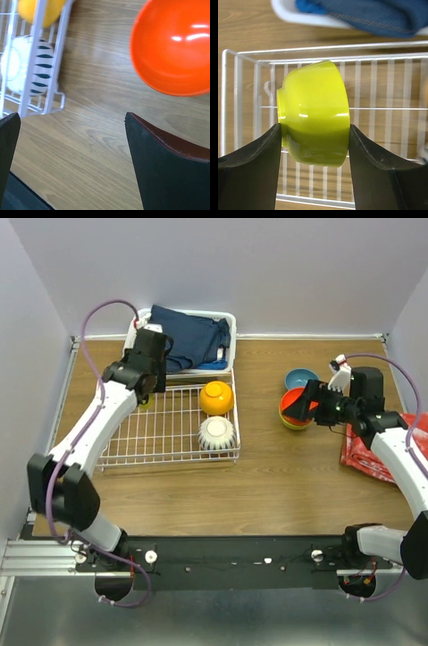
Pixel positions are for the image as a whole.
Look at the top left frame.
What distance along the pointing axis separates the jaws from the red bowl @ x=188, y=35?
Approx. 8.4 centimetres
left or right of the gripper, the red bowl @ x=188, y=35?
Right
